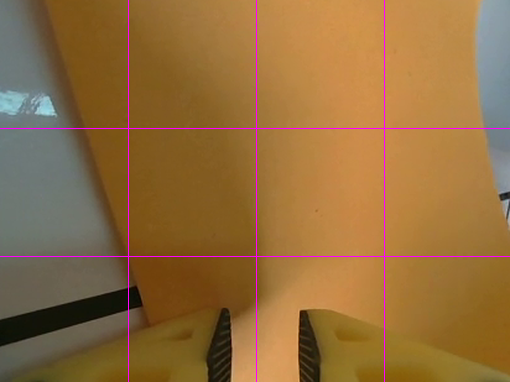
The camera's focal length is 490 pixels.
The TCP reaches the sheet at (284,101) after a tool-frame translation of 0.4 cm right, 3.7 cm up and 2.5 cm forward.
